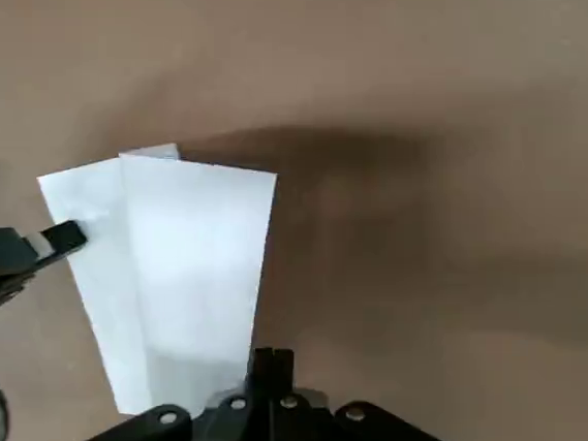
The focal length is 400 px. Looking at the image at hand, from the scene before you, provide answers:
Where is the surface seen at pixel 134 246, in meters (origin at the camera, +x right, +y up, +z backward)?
(-0.060, -0.010, -0.152)

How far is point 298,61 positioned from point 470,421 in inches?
7.68

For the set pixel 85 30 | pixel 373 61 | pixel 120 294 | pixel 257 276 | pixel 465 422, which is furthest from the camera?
pixel 120 294

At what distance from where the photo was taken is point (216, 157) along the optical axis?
0.726ft

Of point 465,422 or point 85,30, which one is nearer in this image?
point 465,422

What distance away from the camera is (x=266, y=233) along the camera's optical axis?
0.460 feet

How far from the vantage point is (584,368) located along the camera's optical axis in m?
0.165

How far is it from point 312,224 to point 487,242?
82 mm

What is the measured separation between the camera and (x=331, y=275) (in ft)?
0.687

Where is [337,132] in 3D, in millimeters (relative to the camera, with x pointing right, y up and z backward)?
(20, 40, -184)

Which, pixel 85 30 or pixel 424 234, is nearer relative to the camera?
pixel 424 234

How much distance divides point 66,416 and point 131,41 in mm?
376

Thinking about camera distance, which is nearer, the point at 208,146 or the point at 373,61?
the point at 373,61

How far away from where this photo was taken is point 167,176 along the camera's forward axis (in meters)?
0.141

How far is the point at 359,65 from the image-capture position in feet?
0.561

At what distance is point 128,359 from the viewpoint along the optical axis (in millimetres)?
308

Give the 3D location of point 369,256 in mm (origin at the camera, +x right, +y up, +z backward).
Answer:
(37, -18, -196)

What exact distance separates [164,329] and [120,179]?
135 mm

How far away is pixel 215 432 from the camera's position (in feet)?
0.307

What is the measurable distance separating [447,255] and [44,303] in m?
0.345

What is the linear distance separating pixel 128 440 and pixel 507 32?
174 mm

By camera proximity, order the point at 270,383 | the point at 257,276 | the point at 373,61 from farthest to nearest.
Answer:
the point at 373,61 → the point at 257,276 → the point at 270,383

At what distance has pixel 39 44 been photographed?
26.0 cm
